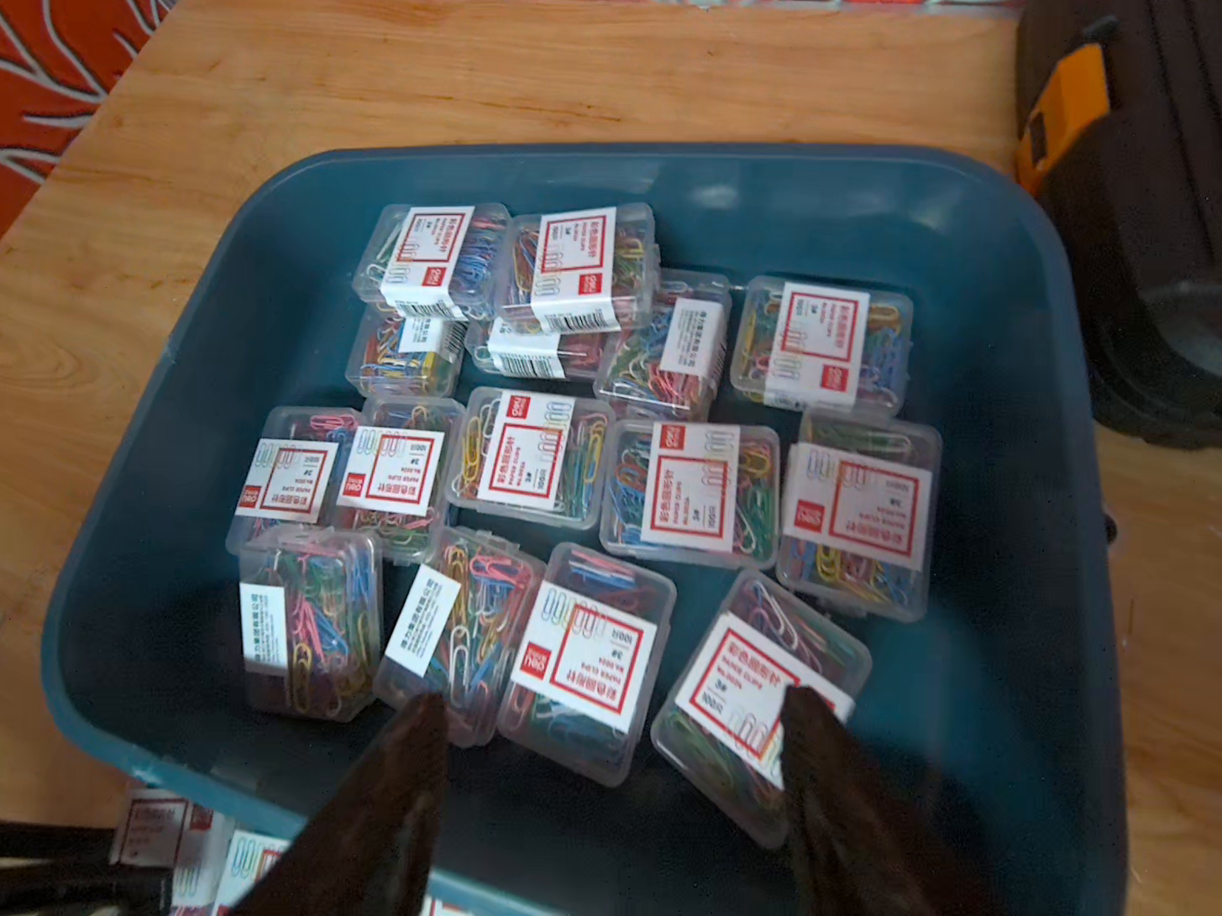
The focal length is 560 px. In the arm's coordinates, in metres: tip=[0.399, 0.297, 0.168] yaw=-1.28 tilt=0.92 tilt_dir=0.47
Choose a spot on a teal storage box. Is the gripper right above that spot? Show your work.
Teal storage box: at (994, 300)
Going straight down, the gripper lands at: (693, 704)
Error right in the picture ≈ 0.118 m
Error up in the picture ≈ 0.127 m
Picture right, in the arm's axes = (cos(yaw), sin(yaw)) = (cos(-1.28), sin(-1.28)) = (0.287, -0.958)
Picture up, in the arm's axes = (-sin(yaw), cos(yaw)) = (0.958, 0.287)
Move = error right × picture right + error up × picture up = 0.118 × (0.287, -0.958) + 0.127 × (0.958, 0.287) = (0.156, -0.077) m
Goal = tip + move = (0.399, 0.297) + (0.156, -0.077) = (0.555, 0.220) m
Distance to move = √(0.156² + (-0.077)²) = 0.174 m
Lined up (within 0.02 m)? 0.174 ≥ 0.02, so no
